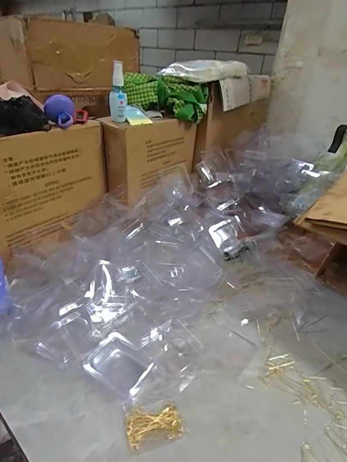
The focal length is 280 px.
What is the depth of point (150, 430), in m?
0.357
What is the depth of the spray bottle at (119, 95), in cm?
62.3
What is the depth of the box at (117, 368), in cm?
41.9
